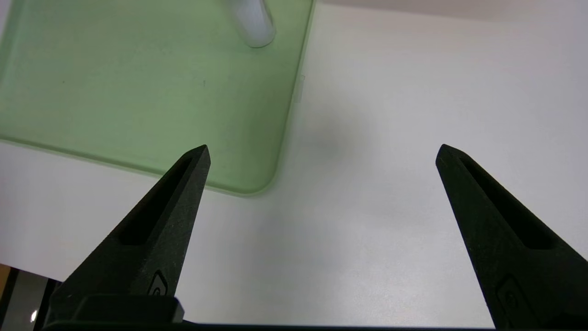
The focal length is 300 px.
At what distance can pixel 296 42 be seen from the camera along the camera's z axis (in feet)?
1.081

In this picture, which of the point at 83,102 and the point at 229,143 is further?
the point at 83,102

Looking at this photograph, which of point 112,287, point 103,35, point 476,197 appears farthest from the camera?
point 103,35

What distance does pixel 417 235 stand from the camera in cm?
29.3

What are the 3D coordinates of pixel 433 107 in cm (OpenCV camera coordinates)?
(14.0, -6.1, 30.4)

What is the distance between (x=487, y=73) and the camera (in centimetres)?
30.1

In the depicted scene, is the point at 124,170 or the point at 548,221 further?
the point at 124,170

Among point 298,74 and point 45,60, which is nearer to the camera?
point 298,74

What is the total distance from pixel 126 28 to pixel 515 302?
43.7cm

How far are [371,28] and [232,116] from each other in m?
0.180

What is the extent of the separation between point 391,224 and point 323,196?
72 millimetres

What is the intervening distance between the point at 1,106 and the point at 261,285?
39.4 cm

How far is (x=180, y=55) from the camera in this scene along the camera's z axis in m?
0.346

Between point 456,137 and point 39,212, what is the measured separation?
47.8 cm

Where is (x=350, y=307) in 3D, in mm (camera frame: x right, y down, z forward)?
(53, 139, 293)

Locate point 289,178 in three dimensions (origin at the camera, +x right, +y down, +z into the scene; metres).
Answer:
(-0.008, 0.011, 0.316)

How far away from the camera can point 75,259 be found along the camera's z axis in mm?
339

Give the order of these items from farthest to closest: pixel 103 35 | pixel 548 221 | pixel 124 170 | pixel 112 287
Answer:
pixel 103 35, pixel 124 170, pixel 548 221, pixel 112 287

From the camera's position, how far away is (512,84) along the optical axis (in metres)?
0.296

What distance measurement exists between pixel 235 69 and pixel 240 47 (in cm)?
2.6

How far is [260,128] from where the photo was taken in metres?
0.325

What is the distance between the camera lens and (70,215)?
34.6 cm

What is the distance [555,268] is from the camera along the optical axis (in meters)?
0.064
